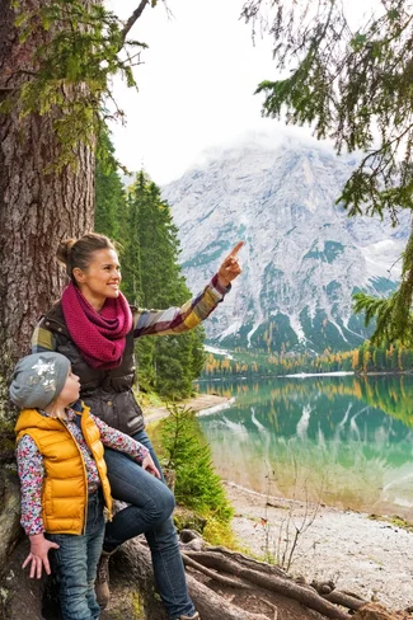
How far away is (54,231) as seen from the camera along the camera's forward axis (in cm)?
344

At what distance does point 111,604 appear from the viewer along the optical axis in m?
3.08

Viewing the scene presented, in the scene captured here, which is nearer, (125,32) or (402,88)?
(125,32)

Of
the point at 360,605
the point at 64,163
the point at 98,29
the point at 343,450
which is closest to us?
the point at 98,29

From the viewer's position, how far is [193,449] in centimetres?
798

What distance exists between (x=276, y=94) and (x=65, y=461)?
3.69 metres

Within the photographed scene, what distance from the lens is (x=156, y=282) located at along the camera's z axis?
109 feet

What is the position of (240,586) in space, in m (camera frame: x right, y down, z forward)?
(0.23, 1.84, 3.94)

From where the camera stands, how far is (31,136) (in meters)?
3.39

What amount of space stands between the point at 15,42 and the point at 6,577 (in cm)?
282

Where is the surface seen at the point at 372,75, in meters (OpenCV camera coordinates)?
(1.36, -1.91, 4.83)

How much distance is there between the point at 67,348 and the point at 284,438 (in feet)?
89.1

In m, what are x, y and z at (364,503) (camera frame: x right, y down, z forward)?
(4.17, 5.13, 15.59)

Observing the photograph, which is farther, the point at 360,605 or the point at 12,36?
the point at 360,605

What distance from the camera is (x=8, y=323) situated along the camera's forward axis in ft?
10.8

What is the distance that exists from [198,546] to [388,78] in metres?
3.93

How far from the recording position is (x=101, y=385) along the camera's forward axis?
3.06 metres

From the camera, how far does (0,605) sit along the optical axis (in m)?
2.68

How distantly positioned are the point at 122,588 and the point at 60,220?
2077 millimetres

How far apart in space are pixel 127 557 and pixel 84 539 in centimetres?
70

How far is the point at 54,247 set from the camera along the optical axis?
11.3 ft

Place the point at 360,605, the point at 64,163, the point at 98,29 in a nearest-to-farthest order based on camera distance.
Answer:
1. the point at 98,29
2. the point at 64,163
3. the point at 360,605
